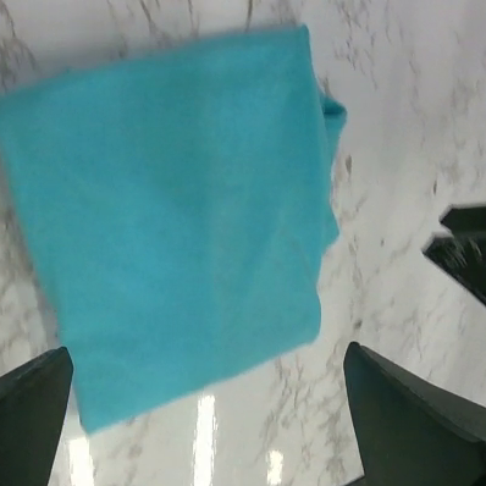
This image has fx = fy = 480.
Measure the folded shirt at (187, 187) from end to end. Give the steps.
Physical size ~ 22.0 cm
Endpoints: (144, 56), (247, 369)
Size in pixels = sqrt((247 - 144)**2 + (369 - 56)**2) = 330 px
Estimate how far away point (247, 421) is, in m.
0.436
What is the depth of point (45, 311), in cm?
29.2
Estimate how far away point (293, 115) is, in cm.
30.7
